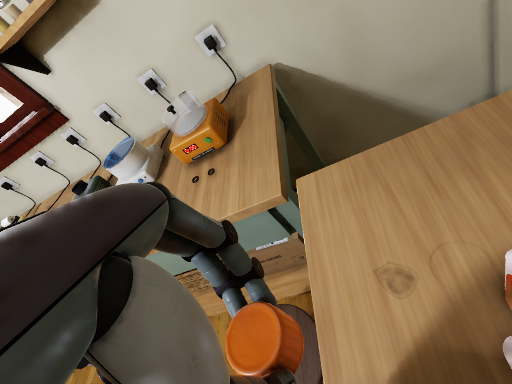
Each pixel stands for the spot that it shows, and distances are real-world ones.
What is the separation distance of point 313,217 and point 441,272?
0.228 m

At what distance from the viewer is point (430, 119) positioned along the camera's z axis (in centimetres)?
132.7

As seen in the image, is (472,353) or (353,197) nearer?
(472,353)

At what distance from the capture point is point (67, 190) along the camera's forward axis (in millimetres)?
1533

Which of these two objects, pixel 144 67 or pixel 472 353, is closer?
pixel 472 353

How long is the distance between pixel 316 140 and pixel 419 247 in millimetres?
1035

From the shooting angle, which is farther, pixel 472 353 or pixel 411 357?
pixel 411 357

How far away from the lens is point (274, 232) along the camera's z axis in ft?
2.636

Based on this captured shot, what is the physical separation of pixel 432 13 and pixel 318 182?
2.820 ft

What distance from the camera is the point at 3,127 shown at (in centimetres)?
141.8

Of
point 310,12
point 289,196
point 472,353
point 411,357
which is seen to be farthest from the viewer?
point 310,12

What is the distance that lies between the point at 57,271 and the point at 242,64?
3.896 ft

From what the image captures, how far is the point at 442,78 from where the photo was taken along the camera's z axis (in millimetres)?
1182

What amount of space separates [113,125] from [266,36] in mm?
788

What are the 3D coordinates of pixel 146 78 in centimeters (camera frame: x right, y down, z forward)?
(-43.6, -45.2, 116.4)

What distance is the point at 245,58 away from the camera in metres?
1.117

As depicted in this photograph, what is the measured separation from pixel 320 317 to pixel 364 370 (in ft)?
0.295

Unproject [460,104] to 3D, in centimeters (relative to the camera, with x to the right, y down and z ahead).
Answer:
(88.9, -38.0, 127.1)

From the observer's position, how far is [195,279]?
1385 mm

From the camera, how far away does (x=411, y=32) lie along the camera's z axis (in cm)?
105.3

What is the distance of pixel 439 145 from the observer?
0.510m

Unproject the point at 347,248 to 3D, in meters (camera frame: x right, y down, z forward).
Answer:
(0.154, 0.095, 0.491)

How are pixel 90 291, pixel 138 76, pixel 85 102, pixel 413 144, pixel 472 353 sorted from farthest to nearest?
pixel 85 102 → pixel 138 76 → pixel 413 144 → pixel 472 353 → pixel 90 291
